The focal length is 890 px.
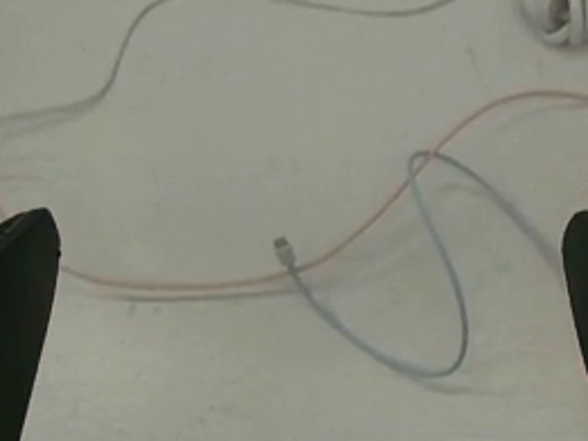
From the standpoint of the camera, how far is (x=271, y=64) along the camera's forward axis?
556 millimetres

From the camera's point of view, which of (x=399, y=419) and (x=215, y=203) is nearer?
(x=399, y=419)

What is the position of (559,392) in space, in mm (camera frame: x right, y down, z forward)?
(138, 88, 466)

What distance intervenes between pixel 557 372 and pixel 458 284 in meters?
0.07

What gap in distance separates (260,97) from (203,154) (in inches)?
1.95

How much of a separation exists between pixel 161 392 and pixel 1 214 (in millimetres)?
157

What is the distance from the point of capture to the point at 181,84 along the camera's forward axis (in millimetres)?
564

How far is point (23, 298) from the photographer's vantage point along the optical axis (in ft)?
0.45

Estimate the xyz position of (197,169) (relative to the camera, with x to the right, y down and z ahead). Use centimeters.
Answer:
(-5.9, -3.2, 54.5)

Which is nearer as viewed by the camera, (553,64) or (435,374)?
(435,374)

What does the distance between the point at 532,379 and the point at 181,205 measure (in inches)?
8.84

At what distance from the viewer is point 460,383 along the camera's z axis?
477 millimetres

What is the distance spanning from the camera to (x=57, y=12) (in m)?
0.60

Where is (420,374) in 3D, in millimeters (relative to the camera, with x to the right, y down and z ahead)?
(68, 81, 483)

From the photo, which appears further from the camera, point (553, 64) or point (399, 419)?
point (553, 64)

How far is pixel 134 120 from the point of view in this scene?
1.849 feet

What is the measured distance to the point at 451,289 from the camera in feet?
1.62

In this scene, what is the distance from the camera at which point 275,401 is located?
0.49 m

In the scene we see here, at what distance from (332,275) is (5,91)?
0.26 metres

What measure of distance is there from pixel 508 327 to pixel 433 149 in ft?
0.36

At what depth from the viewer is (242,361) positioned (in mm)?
505
